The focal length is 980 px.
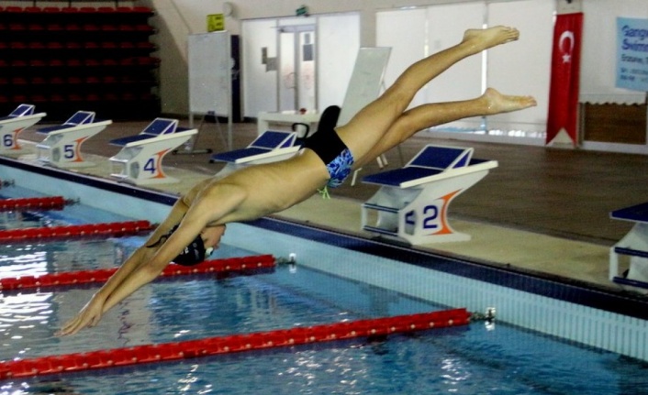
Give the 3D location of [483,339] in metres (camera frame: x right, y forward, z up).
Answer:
(0.91, 5.55, -0.81)

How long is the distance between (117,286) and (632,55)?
9.96m

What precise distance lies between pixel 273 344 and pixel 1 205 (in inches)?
239

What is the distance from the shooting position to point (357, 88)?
34.3ft

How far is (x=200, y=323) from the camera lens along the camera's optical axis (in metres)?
5.84

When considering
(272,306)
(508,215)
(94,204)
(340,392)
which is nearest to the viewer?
(340,392)

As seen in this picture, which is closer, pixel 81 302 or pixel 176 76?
pixel 81 302

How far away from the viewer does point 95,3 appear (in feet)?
76.8

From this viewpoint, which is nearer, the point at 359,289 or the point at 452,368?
the point at 452,368

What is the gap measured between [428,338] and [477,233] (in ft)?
5.90

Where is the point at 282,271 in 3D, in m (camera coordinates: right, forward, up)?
(-0.32, 7.44, -0.57)

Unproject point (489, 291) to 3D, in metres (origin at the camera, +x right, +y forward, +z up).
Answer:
(1.01, 5.93, -0.57)

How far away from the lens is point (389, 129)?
479 cm

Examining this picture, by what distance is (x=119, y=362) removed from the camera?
194 inches

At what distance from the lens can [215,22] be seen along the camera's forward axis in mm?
15023

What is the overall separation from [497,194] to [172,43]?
48.9 ft

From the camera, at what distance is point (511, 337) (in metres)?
5.60

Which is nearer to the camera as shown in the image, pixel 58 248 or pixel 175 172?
pixel 58 248

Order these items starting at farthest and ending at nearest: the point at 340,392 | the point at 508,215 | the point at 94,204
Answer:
1. the point at 94,204
2. the point at 508,215
3. the point at 340,392

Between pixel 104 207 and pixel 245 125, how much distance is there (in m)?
9.43

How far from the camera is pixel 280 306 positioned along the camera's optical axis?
6.33 m

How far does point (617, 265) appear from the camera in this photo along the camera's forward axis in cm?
539

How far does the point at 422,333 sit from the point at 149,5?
19.2 meters
